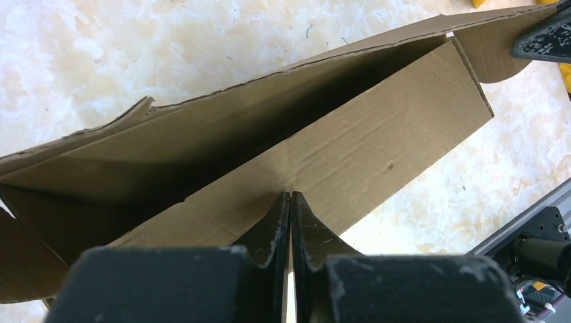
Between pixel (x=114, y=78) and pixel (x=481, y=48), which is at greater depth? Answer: pixel (x=114, y=78)
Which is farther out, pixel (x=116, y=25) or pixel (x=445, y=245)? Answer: pixel (x=445, y=245)
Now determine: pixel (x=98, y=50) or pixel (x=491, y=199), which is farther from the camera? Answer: pixel (x=491, y=199)
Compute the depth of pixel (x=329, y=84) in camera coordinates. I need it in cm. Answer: 17.4 centimeters
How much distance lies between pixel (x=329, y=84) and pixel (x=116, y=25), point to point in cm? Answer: 24.6 centimeters
